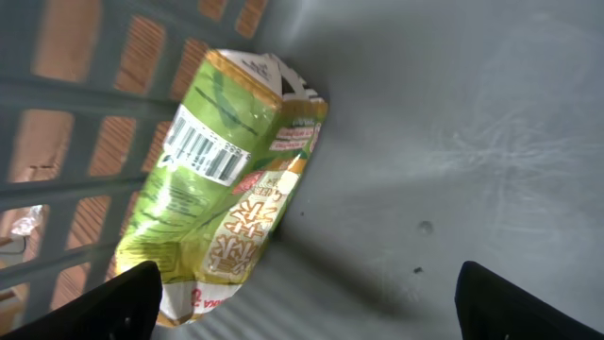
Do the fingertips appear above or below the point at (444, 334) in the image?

above

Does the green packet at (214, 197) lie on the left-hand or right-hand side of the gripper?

left

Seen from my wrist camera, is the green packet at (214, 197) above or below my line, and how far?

0.5 cm up

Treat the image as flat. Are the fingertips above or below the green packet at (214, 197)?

below

